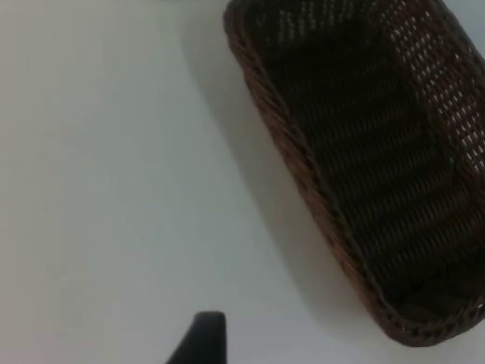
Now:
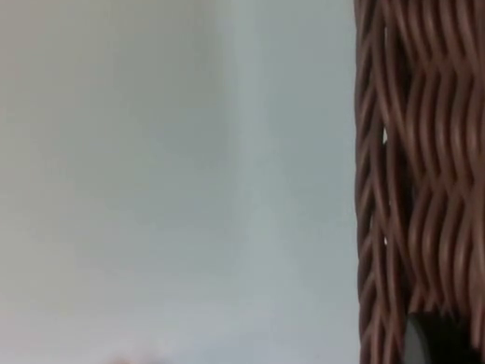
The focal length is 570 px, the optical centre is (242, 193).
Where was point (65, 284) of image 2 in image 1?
[164, 344]
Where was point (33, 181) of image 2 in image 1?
[128, 251]
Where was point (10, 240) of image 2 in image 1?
[112, 306]
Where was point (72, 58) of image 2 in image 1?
[152, 146]
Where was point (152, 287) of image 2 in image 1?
[246, 342]
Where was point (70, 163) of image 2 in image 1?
[158, 233]
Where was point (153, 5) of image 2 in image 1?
[215, 96]
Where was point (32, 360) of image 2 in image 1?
out of view
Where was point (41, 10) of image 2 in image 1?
[124, 112]
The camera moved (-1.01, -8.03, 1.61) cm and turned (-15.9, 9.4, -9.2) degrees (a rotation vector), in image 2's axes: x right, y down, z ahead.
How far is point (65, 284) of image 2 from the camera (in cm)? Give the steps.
In image 1: (164, 344)
Lens distortion: small
Corrected for the turn = (164, 344) rotated by (15.9, -9.4, 9.2) degrees = (59, 163)
Disparity in y = 163 - 284 = -121 px
Pixels from centre = 163 - 193 = -30 px
Depth = (focal length * move down - pixels from centre * move ahead) / disparity = (570 * (-8.03) - (-30) * 1.61) / (-121) = (-4577.1 - (-48.3)) / (-121) = -4528.8 / (-121) = 37.4 cm
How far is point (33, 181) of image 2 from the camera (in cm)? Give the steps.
In image 1: (128, 251)
Lens distortion: small
Corrected for the turn = (128, 251) rotated by (15.9, -9.4, 9.2) degrees = (28, 62)
Disparity in y = 62 - 181 = -119 px
Pixels from centre = 62 - 193 = -131 px
Depth = (focal length * move down - pixels from centre * move ahead) / disparity = (570 * (-8.03) - (-131) * 1.61) / (-119) = (-4577.1 - (-210.91)) / (-119) = -4366.19 / (-119) = 36.7 cm
